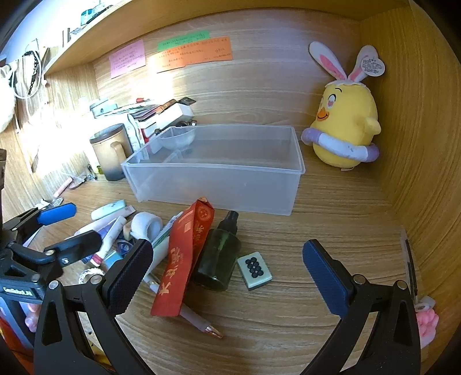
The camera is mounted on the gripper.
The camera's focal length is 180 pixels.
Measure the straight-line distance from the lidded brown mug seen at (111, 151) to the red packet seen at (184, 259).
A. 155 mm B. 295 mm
B
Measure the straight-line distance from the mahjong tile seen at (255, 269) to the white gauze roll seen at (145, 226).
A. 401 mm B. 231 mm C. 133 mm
C
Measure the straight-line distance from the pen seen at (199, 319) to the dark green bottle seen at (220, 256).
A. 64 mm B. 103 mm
A
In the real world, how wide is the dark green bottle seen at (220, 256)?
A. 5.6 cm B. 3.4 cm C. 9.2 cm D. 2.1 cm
B
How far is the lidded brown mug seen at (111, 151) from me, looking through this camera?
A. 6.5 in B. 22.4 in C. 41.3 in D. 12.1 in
D
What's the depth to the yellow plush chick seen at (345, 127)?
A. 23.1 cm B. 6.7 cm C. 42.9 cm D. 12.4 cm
A
